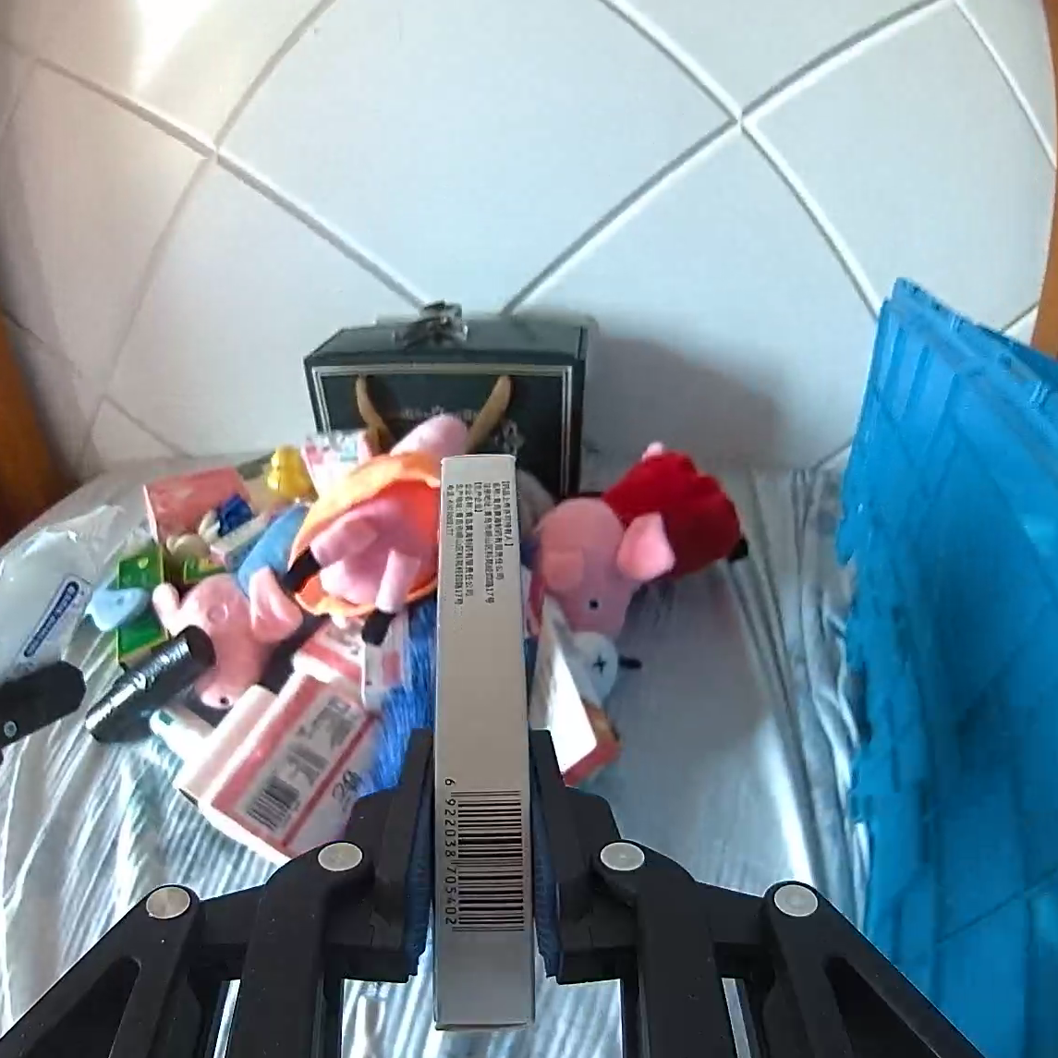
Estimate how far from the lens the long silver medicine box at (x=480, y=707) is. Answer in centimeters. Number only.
10.4
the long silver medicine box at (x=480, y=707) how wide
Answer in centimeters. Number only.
1.7
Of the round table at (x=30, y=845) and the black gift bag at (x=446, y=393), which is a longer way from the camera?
black gift bag
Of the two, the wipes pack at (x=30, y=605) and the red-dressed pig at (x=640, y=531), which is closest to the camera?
wipes pack
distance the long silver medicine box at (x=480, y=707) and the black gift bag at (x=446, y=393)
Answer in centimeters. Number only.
46.5
